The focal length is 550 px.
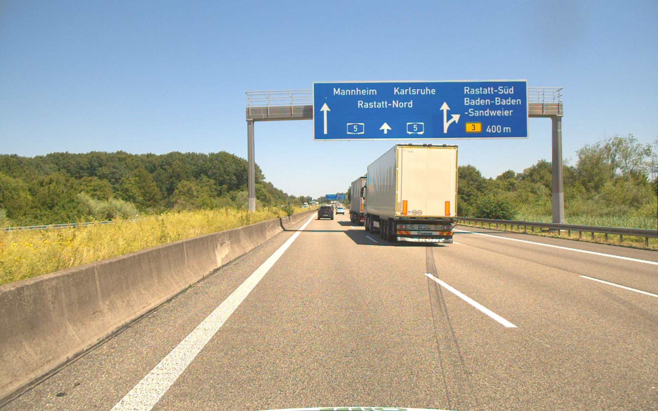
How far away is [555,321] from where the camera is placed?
766 cm

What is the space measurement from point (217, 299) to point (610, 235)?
26.5 m

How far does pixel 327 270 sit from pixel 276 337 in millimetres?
6960

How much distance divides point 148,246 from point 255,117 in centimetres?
2661

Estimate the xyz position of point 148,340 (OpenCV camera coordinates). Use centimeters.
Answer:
(-211, 150, 628)

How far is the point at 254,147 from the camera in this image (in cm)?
3561

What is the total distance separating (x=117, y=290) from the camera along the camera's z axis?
23.1ft

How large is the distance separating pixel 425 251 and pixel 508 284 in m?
8.22

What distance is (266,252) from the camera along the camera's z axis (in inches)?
717

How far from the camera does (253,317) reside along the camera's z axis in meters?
7.80

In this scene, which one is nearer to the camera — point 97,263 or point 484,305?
point 97,263

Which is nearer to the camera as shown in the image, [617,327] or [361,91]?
[617,327]

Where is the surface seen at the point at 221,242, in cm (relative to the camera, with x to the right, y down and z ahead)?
(-297, 101, 1457)

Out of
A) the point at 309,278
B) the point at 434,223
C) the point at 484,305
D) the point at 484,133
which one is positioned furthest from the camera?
the point at 484,133

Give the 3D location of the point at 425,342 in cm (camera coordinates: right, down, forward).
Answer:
(106, 155, 640)

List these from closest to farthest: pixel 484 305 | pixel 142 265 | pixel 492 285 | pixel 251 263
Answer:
pixel 142 265 < pixel 484 305 < pixel 492 285 < pixel 251 263

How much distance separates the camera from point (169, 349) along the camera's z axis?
586 centimetres

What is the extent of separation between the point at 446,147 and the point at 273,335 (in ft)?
52.9

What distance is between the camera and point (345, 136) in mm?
34673

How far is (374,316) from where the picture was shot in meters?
7.89

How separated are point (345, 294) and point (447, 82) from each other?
27.2 meters

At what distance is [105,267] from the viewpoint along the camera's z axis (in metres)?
6.73

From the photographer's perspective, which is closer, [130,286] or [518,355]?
[518,355]
